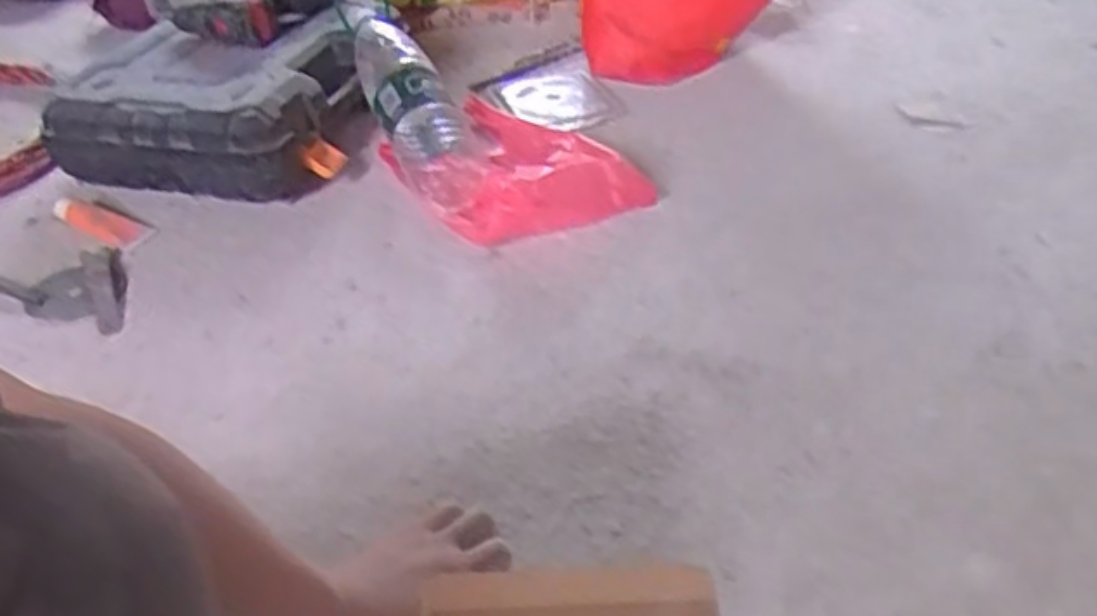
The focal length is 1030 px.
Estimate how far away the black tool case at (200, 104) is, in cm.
128.2
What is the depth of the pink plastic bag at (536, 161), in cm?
119.6
